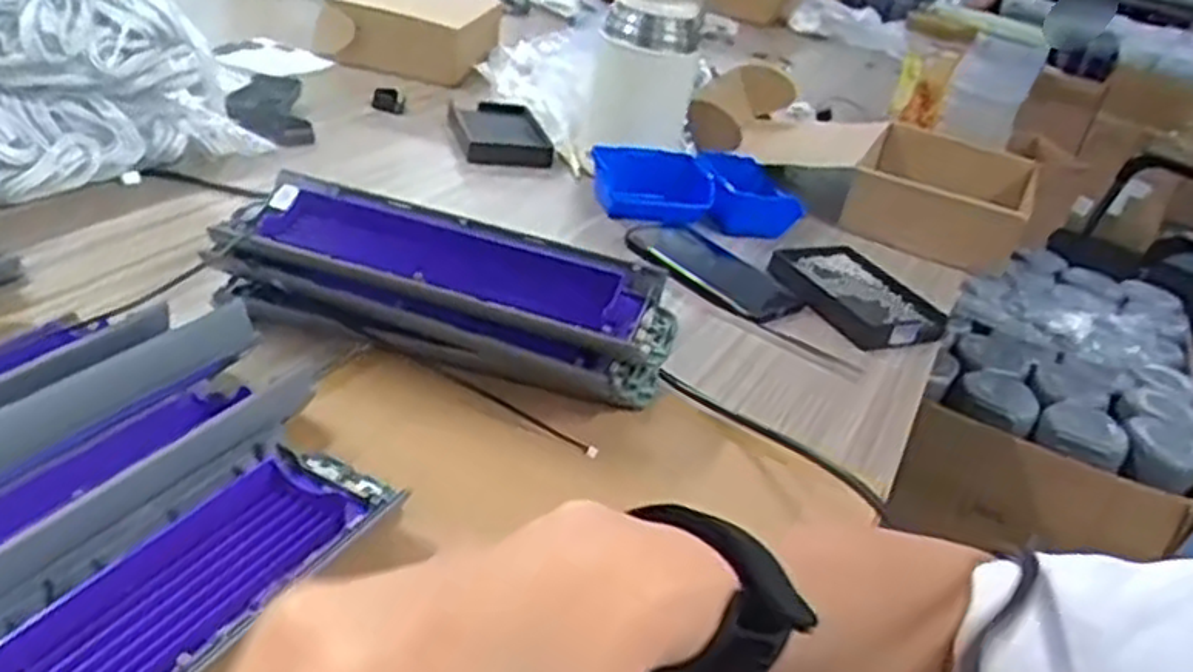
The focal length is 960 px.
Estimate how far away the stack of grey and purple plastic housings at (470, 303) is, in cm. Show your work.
Edges: (209, 228), (671, 351)
Real size ≈ 30.7 cm
Size in the image = √((671 - 209)² + (351 - 228)²) = 478 px
Depth = focal length × real size / size in the image = 960 × 30.7 / 478 = 61.7 cm
